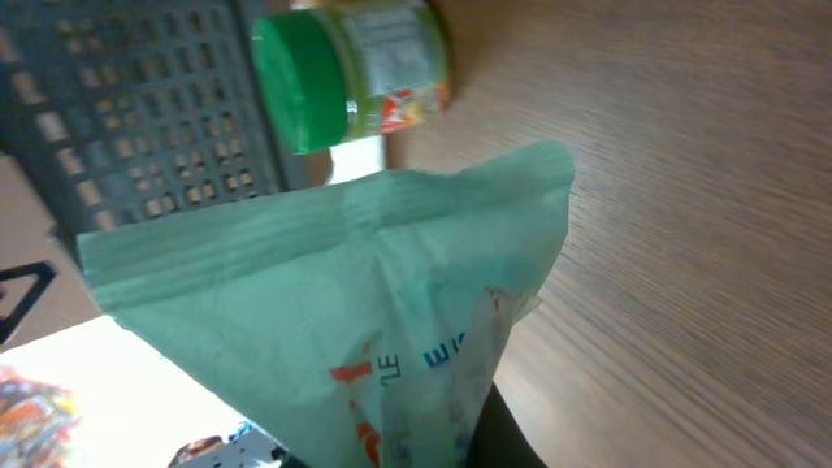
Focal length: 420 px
Q1. Distance, please: fingertips to the teal plastic packet. [inches] Tell me briefly.
A1. approx 1.1 inches

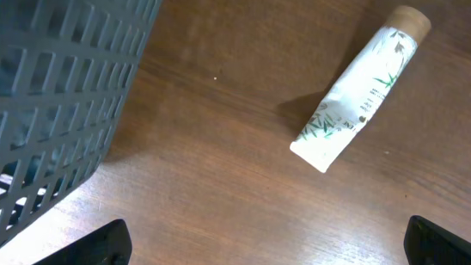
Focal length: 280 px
Q2. Distance, please: fingertips to the grey basket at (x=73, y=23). [inches] Tell me briefly.
A2. approx 7.2 inches

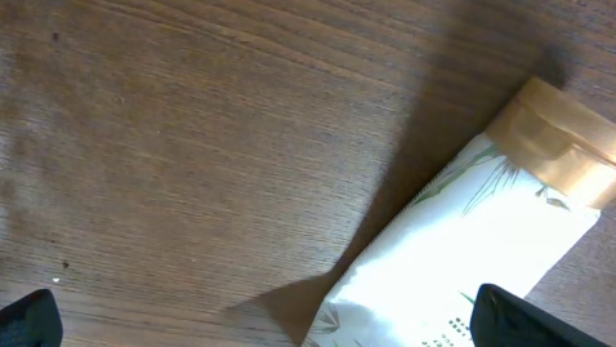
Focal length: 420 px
Q3. Distance, please: fingertips to the tube. [inches] Tell me briefly.
A3. approx 4.0 inches

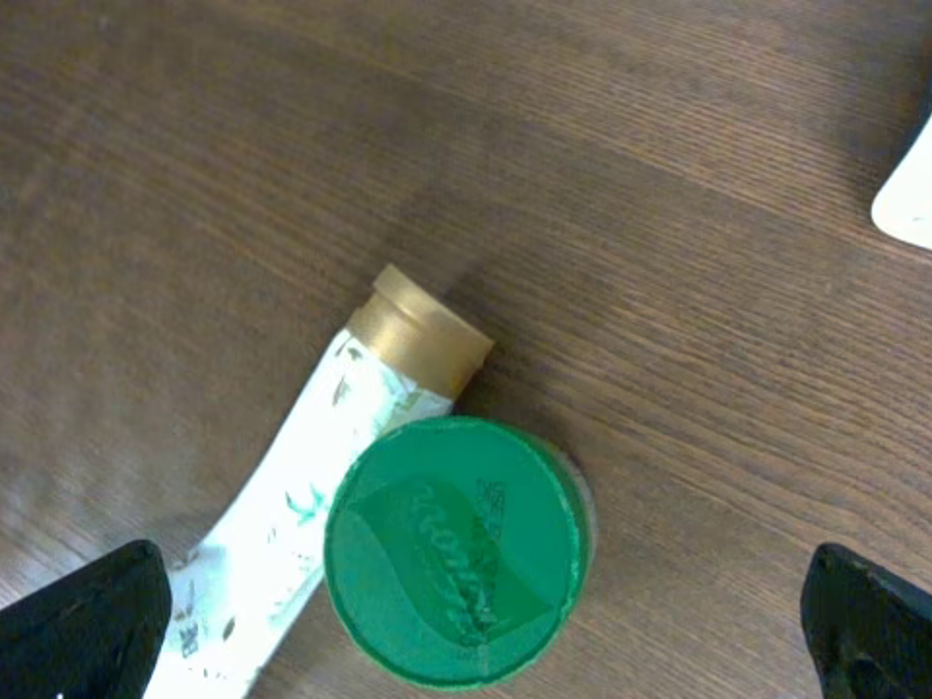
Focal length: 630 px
Q4. Distance, please: fingertips to the gold cap. [inches] Tell me briefly.
A4. approx 4.8 inches

